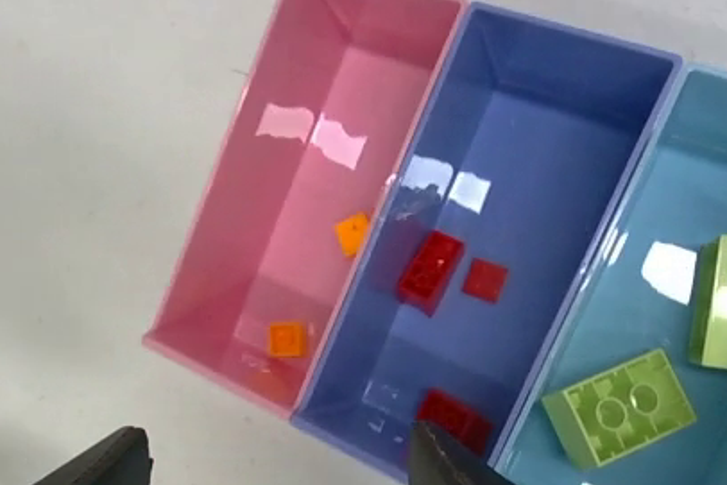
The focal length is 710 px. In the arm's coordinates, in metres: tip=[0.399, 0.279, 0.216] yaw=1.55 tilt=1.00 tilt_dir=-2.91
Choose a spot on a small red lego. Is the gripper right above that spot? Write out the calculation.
Small red lego: at (425, 280)
Spot straight below the gripper: (442, 419)
Error right in the picture ≈ -0.002 m
Error up in the picture ≈ 0.062 m
Picture right, in the arm's axes = (cos(yaw), sin(yaw)) = (cos(1.55), sin(1.55)) = (0.021, 1.000)
Picture up, in the arm's axes = (-sin(yaw), cos(yaw)) = (-1.000, 0.021)
Move = error right * picture right + error up * picture up = -0.002 * (0.021, 1.000) + 0.062 * (-1.000, 0.021) = (-0.062, -0.001) m
New position = tip + move = (0.399, 0.279) + (-0.062, -0.001) = (0.337, 0.278) m
Length of the move = sqrt((-0.062)^2 + (-0.001)^2) = 0.062 m
Lined up (within 0.02 m)? 0.062 >= 0.02, so no
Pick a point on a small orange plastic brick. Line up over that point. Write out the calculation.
Small orange plastic brick: at (285, 335)
Spot straight below the gripper: (442, 419)
Error right in the picture ≈ -0.071 m
Error up in the picture ≈ 0.042 m
Picture right, in the arm's axes = (cos(yaw), sin(yaw)) = (cos(1.55), sin(1.55)) = (0.021, 1.000)
Picture up, in the arm's axes = (-sin(yaw), cos(yaw)) = (-1.000, 0.021)
Move = error right * picture right + error up * picture up = -0.071 * (0.021, 1.000) + 0.042 * (-1.000, 0.021) = (-0.043, -0.070) m
New position = tip + move = (0.399, 0.279) + (-0.043, -0.070) = (0.356, 0.209) m
Length of the move = sqrt((-0.043)^2 + (-0.070)^2) = 0.082 m
Lined up to begin with (within 0.02 m)? 0.082 >= 0.02, so no
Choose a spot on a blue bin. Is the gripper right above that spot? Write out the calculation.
Blue bin: at (532, 136)
Spot straight below the gripper: (442, 419)
Error right in the picture ≈ 0.044 m
Error up in the picture ≈ 0.122 m
Picture right, in the arm's axes = (cos(yaw), sin(yaw)) = (cos(1.55), sin(1.55)) = (0.021, 1.000)
Picture up, in the arm's axes = (-sin(yaw), cos(yaw)) = (-1.000, 0.021)
Move = error right * picture right + error up * picture up = 0.044 * (0.021, 1.000) + 0.122 * (-1.000, 0.021) = (-0.121, 0.047) m
New position = tip + move = (0.399, 0.279) + (-0.121, 0.047) = (0.278, 0.326) m
Length of the move = sqrt((-0.121)^2 + 0.047^2) = 0.130 m
Lined up (within 0.02 m)? 0.130 >= 0.02, so no
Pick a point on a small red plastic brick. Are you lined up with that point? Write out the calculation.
Small red plastic brick: at (484, 281)
Spot straight below the gripper: (442, 419)
Error right in the picture ≈ 0.022 m
Error up in the picture ≈ 0.060 m
Picture right, in the arm's axes = (cos(yaw), sin(yaw)) = (cos(1.55), sin(1.55)) = (0.021, 1.000)
Picture up, in the arm's axes = (-sin(yaw), cos(yaw)) = (-1.000, 0.021)
Move = error right * picture right + error up * picture up = 0.022 * (0.021, 1.000) + 0.060 * (-1.000, 0.021) = (-0.060, 0.023) m
New position = tip + move = (0.399, 0.279) + (-0.060, 0.023) = (0.339, 0.302) m
Length of the move = sqrt((-0.060)^2 + 0.023^2) = 0.064 m
Lined up (within 0.02 m)? 0.064 >= 0.02, so no
